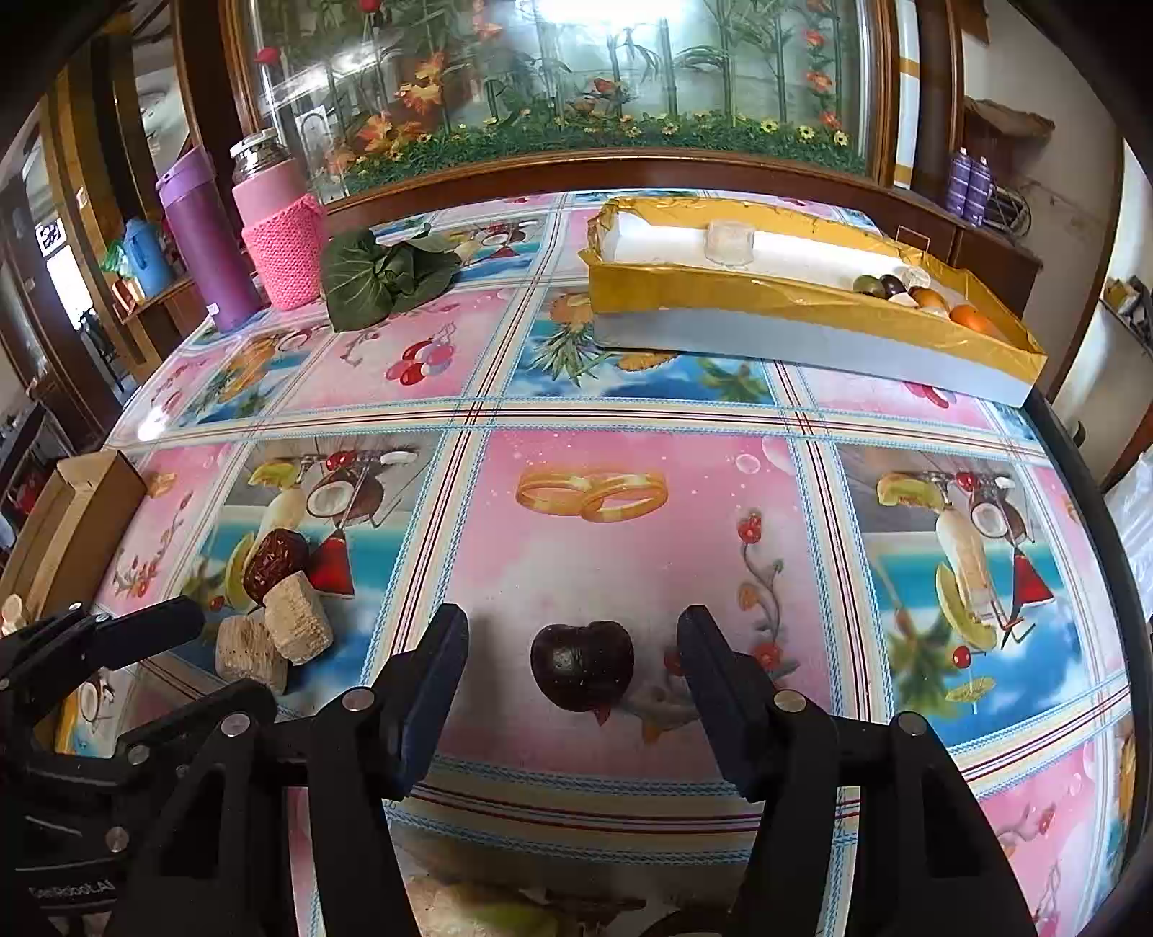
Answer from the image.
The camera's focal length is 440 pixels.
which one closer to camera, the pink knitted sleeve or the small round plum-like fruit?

the small round plum-like fruit

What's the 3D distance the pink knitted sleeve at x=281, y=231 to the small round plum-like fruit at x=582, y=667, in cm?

41.9cm

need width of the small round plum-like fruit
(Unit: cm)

2.6cm

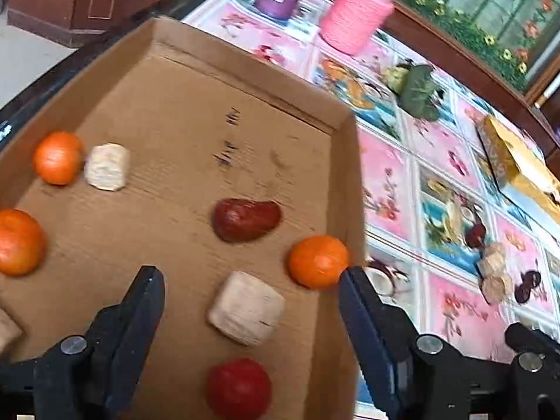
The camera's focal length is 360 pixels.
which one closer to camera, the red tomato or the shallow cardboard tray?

the red tomato

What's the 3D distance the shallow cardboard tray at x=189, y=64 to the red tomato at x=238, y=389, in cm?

27.5cm

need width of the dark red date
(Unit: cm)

2.7cm

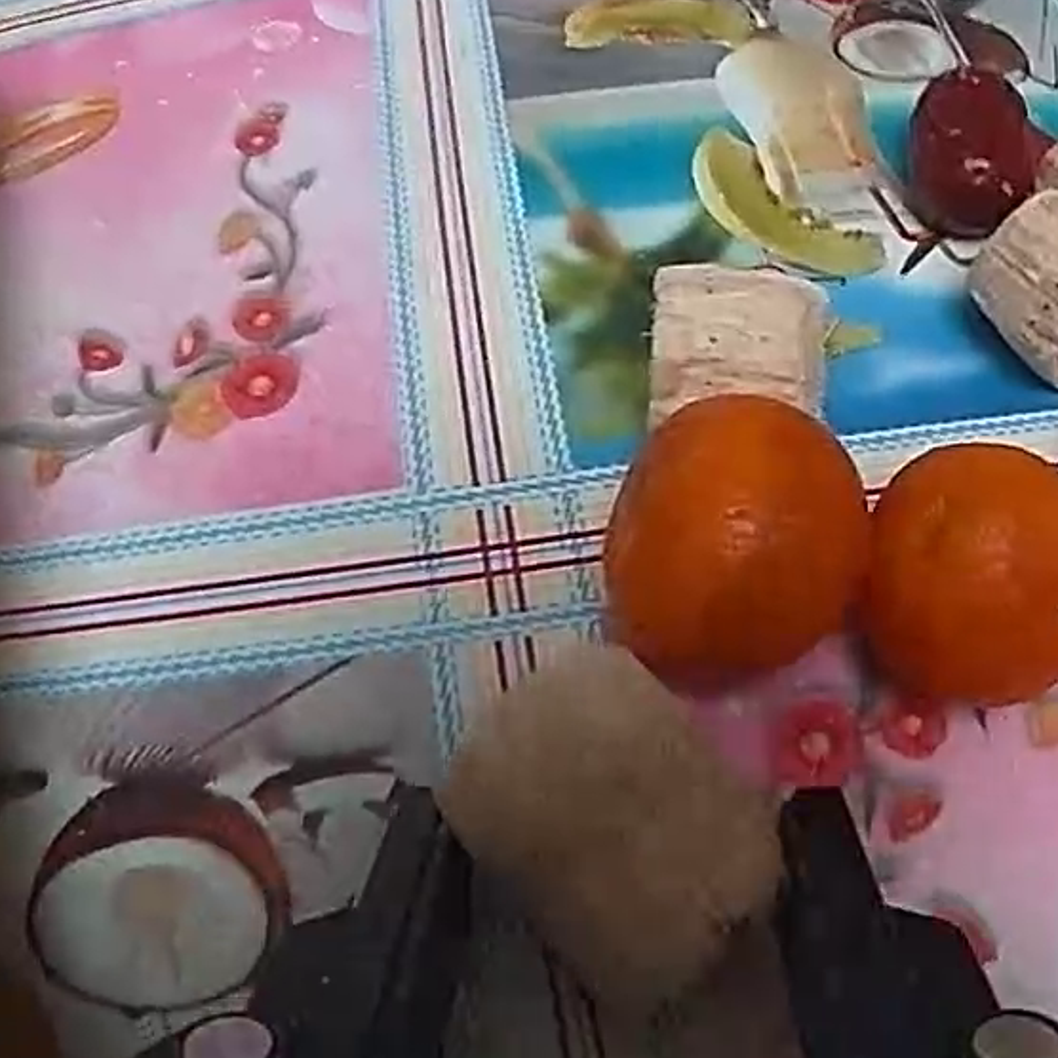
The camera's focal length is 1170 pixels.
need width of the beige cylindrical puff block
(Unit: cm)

3.3cm

